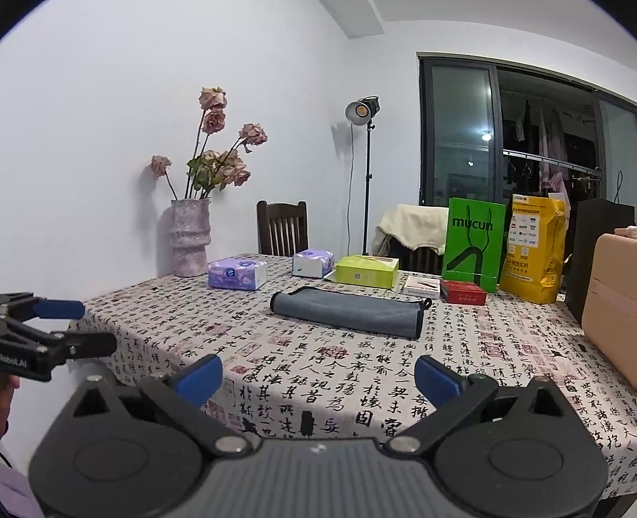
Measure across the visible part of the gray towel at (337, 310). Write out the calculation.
Real span ≈ 29.9 cm
Endpoints: (270, 303), (422, 319)
Span in pixels = sqrt((422 - 270)^2 + (319 - 303)^2) = 153 px
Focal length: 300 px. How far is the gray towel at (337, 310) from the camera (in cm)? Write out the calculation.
Depth = focal length * real span / span in pixels = 300 * 29.9 / 153 = 58.6 cm
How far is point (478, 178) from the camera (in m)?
2.07
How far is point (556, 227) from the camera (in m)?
0.66
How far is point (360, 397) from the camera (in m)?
0.35
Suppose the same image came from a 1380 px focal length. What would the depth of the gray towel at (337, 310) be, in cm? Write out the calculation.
Depth = focal length * real span / span in pixels = 1380 * 29.9 / 153 = 269.7 cm
